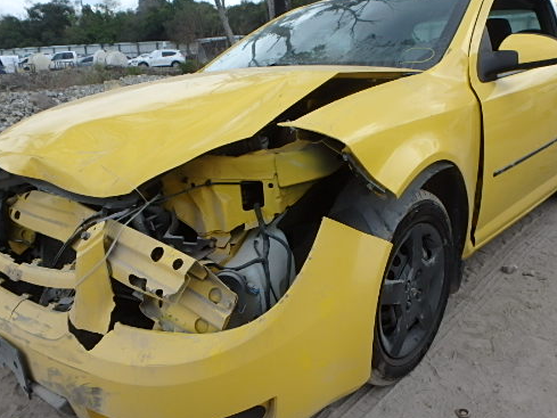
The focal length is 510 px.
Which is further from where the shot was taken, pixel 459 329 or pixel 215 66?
pixel 215 66

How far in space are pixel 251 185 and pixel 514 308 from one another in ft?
5.57

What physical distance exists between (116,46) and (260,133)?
4882 cm

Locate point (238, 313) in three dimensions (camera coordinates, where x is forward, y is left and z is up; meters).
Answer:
(1.57, 0.12, -0.33)

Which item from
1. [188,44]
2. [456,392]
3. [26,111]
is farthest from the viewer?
[188,44]

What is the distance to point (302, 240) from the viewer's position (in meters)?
1.85

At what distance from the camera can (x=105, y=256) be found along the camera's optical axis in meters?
1.57

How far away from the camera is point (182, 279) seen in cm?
147

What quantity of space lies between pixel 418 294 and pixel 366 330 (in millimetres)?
498

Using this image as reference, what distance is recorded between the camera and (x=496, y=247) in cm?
337

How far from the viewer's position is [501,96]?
2.44 m

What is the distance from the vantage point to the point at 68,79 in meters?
16.3

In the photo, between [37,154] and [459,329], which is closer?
[37,154]

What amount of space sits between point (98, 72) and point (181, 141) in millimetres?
18554

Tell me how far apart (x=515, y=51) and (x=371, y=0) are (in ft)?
3.17

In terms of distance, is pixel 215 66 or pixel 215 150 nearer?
pixel 215 150

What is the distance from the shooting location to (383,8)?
285cm

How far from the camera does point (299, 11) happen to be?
3.42 m

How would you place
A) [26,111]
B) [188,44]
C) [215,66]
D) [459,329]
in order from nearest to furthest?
[459,329] → [215,66] → [26,111] → [188,44]

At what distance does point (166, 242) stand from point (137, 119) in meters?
0.49

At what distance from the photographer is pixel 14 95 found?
37.9 feet

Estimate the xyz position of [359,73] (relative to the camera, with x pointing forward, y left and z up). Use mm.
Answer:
(2086, -332, 555)

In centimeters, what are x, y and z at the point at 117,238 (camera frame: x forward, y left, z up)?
(160, 51, -9)
